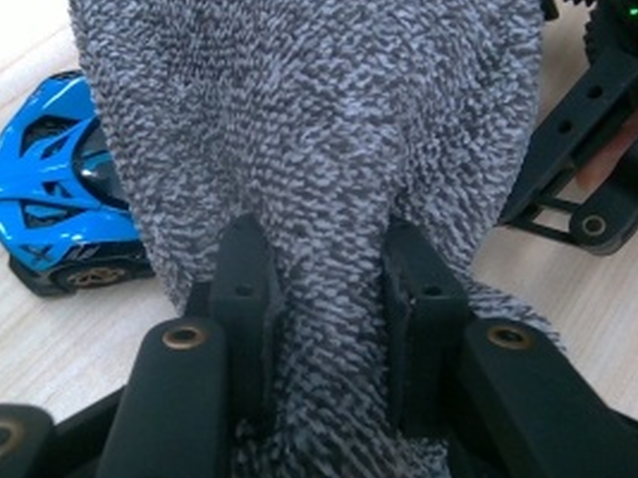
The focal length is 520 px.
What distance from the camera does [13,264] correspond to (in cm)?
14.7

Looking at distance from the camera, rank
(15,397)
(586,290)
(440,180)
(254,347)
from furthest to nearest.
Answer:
(586,290), (15,397), (440,180), (254,347)

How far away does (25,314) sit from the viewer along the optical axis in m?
0.153

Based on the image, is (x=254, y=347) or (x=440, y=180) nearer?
(x=254, y=347)

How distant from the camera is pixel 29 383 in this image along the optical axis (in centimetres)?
14.7

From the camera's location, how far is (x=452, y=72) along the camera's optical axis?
91 mm

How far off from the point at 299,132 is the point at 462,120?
2.9 cm

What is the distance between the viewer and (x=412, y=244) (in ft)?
0.269

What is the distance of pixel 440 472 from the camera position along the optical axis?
0.275 ft

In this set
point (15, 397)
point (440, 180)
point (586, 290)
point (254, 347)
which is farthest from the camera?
point (586, 290)

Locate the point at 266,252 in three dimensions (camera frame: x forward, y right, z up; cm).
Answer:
(8.2, -0.8, -0.2)

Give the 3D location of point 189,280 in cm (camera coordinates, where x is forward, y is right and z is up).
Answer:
(9.5, -2.4, -0.8)

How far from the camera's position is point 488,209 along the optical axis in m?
0.096

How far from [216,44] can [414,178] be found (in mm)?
44

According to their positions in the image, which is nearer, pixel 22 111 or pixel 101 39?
pixel 101 39

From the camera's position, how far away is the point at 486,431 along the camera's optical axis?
0.066 meters

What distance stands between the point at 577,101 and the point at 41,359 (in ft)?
0.539

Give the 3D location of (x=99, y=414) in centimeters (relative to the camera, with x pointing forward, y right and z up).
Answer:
(6.5, -2.8, -2.3)

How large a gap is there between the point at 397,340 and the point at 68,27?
0.186 meters

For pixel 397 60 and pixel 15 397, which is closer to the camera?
pixel 397 60

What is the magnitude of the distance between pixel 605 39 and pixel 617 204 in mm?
42

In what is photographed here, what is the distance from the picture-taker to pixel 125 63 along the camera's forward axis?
3.81 inches
